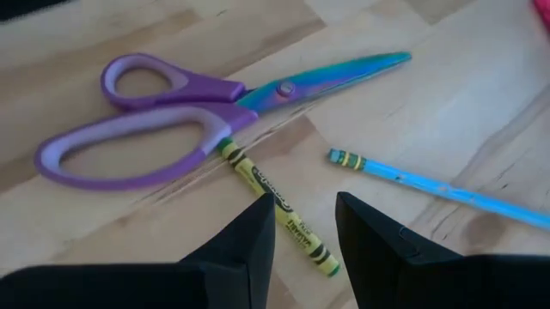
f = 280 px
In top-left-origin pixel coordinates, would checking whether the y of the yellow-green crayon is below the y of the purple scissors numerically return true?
no
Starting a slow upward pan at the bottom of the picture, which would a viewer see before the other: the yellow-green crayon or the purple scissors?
the yellow-green crayon
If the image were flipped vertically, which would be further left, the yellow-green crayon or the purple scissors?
the purple scissors
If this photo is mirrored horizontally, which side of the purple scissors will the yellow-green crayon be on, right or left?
left
